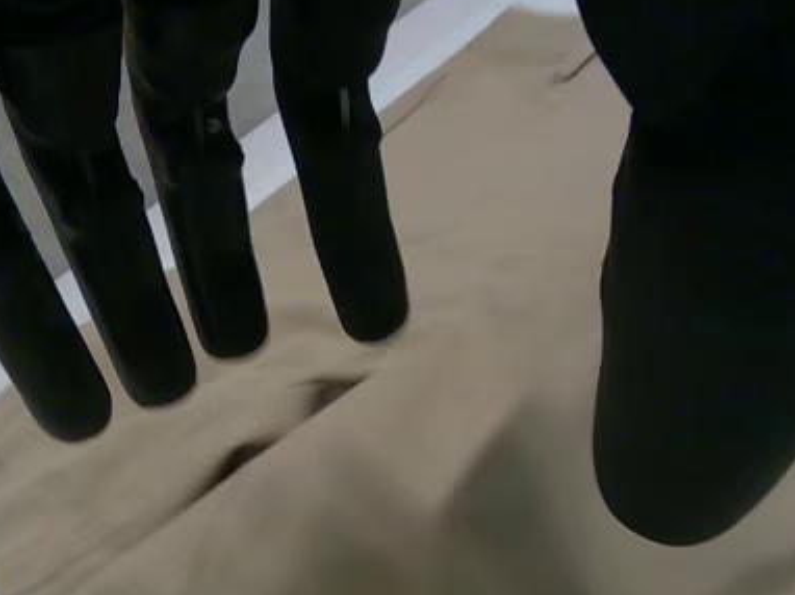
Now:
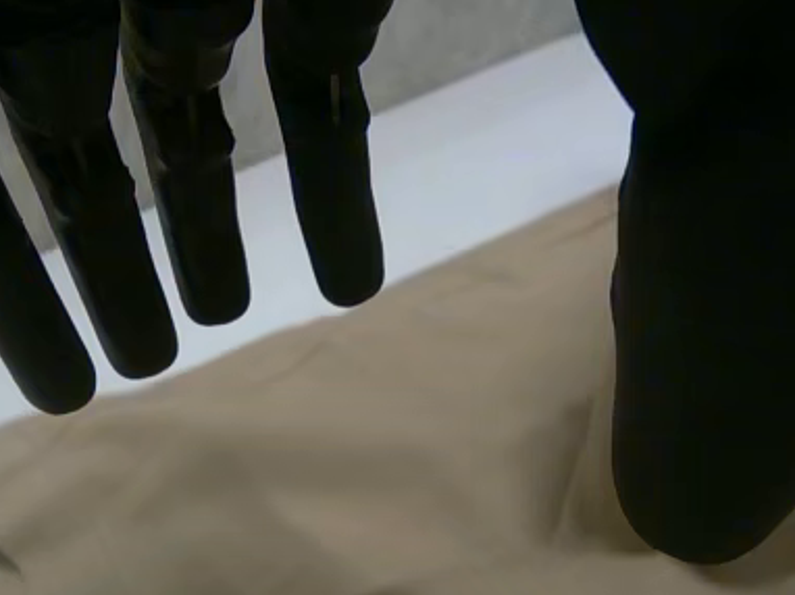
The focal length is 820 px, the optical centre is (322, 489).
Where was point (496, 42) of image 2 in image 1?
out of view
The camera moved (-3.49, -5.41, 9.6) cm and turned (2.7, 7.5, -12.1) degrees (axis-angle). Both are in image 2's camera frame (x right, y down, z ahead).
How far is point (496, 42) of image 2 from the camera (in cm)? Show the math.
Same point in image 1: out of view, so can't triangulate
Depth by eye ≈ 82.0 cm
